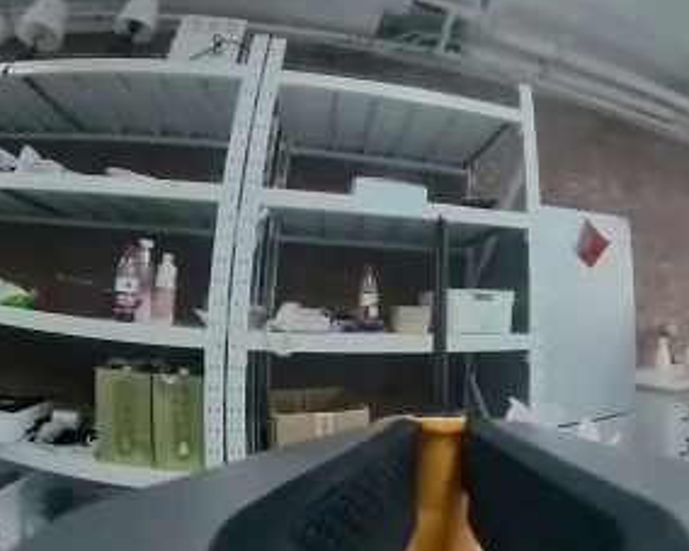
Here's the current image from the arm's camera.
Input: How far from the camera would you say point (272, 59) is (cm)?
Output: about 114 cm
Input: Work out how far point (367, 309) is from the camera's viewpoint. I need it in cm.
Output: about 120 cm
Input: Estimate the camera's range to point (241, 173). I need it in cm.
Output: about 108 cm
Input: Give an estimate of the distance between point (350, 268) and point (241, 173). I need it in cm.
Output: about 78 cm
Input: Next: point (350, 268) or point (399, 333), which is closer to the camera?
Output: point (399, 333)
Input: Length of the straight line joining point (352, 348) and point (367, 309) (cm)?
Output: about 16 cm
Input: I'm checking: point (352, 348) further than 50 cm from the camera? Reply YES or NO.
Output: YES
